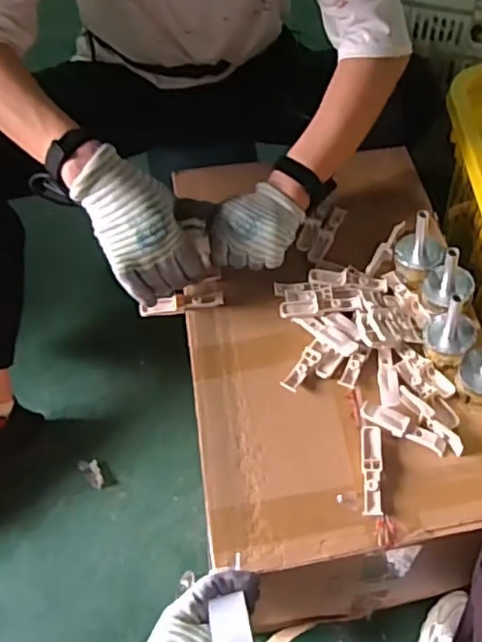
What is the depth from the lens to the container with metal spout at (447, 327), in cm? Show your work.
Edge pixels: (468, 316), (428, 356)
Physical size parallel to the image plane ≈ 6.4 cm
Size in pixels = √((468 - 428)² + (356 - 316)²) = 57 px
Focal length ≈ 610 px
Depth = focal length · physical size / size in pixels = 610 · 6.4 / 57 = 68.5 cm
